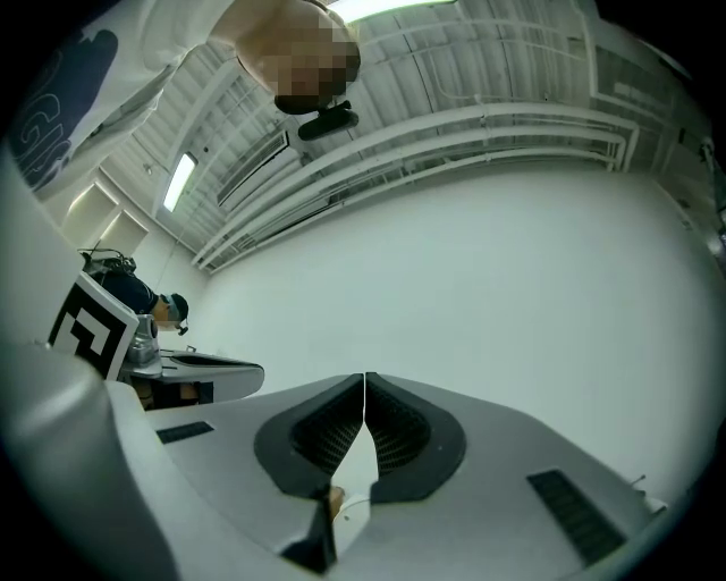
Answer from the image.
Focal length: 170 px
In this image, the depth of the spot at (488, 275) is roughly 70.0 centimeters.
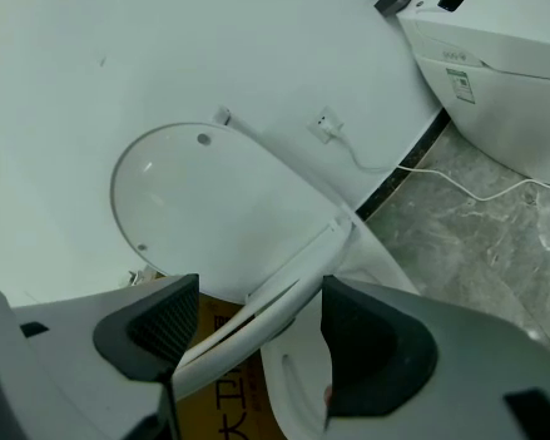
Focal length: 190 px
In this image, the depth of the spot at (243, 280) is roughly 44.5 centimeters.
